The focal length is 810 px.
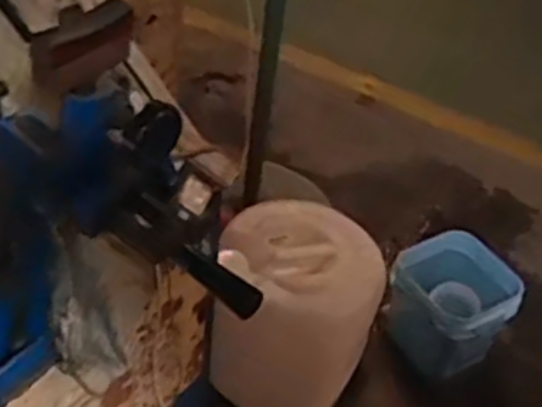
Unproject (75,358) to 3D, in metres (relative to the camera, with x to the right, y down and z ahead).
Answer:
(-0.221, 0.176, 0.904)

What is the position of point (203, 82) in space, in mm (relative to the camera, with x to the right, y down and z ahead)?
(-211, -377, 2511)

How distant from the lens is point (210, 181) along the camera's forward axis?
3.382 feet

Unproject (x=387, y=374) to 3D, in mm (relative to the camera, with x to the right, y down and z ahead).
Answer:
(234, 345, 1643)

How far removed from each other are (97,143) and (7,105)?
0.749 feet

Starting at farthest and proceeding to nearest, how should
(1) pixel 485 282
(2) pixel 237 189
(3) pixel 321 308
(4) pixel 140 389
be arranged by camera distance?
(2) pixel 237 189 > (1) pixel 485 282 > (3) pixel 321 308 > (4) pixel 140 389

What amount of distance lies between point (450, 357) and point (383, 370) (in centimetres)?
16.5

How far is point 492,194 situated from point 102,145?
1683 millimetres

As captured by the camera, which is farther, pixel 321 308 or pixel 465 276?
pixel 465 276

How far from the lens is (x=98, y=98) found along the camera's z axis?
61.1cm

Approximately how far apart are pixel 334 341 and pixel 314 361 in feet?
0.214

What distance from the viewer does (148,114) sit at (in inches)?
24.35

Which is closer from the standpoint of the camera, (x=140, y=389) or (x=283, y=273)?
(x=140, y=389)

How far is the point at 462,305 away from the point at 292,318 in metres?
0.403

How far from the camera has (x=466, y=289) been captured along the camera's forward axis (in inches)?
64.04

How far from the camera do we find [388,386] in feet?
5.328

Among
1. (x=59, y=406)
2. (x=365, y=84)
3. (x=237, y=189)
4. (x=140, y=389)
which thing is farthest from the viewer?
(x=365, y=84)

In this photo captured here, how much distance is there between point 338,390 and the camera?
4.893 feet

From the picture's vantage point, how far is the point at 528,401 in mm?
1694

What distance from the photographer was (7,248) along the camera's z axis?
881 mm

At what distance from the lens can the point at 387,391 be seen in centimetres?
161.0

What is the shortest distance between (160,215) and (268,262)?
2.532 feet
